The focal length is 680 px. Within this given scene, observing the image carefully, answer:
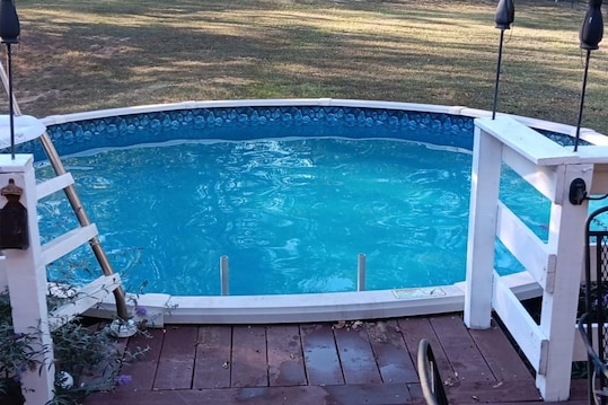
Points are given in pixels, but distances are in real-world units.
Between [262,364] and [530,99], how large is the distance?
6.51 meters

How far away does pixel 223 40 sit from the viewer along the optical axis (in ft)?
38.4

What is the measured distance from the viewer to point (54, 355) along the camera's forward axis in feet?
7.34

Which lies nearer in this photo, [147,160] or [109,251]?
[109,251]

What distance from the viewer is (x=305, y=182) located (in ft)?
20.7

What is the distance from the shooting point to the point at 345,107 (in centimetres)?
750

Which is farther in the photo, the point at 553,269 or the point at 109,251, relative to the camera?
the point at 109,251

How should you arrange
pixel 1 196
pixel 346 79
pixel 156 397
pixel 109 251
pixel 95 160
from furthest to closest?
pixel 346 79 > pixel 95 160 > pixel 109 251 > pixel 156 397 > pixel 1 196

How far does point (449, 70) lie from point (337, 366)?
7.84 m

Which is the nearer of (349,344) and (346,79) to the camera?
(349,344)

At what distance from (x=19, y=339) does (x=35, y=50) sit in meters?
9.35

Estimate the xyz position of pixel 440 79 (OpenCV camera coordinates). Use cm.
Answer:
(183, -165, 913)

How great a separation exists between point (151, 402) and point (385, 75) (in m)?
7.79

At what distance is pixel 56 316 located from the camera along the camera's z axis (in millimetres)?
2260

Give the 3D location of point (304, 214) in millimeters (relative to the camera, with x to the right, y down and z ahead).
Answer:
(-1, 104, 5682)

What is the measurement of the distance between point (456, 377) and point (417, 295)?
542mm

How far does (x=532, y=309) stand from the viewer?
10.5 ft

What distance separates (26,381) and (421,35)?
37.7 feet

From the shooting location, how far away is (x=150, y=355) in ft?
8.31

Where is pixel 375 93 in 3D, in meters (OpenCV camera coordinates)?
(0.89, -1.37, 8.48)

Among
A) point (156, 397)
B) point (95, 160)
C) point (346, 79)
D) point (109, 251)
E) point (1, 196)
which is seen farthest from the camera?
point (346, 79)

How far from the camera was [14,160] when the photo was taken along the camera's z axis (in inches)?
76.5

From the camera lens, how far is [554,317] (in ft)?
7.08
